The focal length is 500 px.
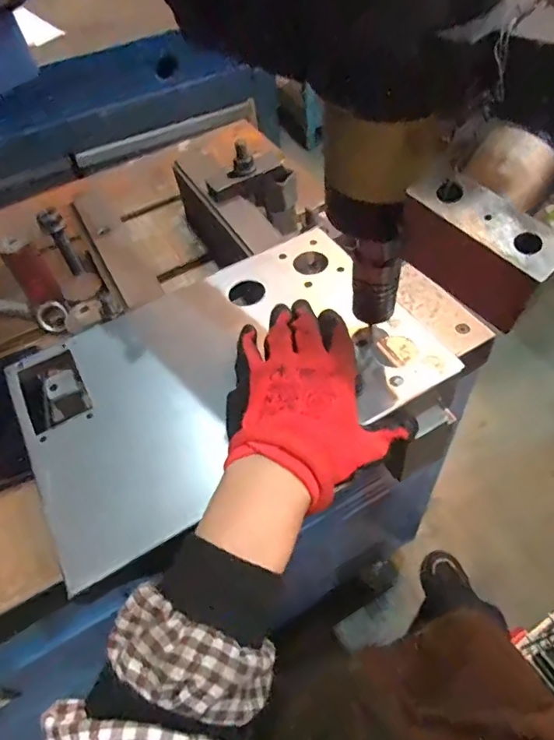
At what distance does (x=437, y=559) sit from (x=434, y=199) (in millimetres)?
1078

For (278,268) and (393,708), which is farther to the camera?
(393,708)

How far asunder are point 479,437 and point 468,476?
0.109 metres

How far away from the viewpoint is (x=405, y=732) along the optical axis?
0.491 metres

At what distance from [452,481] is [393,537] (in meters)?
0.256

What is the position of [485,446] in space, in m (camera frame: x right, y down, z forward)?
(0.542, 0.199, 1.290)

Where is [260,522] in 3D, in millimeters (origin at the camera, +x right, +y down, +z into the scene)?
(-9, 82, 266)

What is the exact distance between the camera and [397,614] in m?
1.079

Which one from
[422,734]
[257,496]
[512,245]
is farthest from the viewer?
[422,734]

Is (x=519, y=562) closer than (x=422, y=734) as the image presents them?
No

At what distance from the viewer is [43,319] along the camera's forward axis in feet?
1.934

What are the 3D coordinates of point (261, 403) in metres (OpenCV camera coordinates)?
(-0.010, 0.021, 0.311)

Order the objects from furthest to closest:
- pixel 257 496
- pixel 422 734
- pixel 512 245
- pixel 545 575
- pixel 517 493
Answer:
pixel 517 493 > pixel 545 575 > pixel 422 734 > pixel 257 496 > pixel 512 245

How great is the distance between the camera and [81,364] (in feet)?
1.320

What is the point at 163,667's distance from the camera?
0.728 feet

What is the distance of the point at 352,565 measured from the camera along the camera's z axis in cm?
109.5

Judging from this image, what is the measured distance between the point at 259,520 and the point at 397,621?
0.967m

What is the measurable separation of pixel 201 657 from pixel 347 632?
0.940m

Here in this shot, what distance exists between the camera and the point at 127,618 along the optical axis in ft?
0.820

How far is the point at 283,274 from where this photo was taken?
1.441 feet

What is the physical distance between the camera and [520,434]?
127.6 cm

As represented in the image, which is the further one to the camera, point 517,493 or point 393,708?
point 517,493

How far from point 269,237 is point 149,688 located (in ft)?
1.423
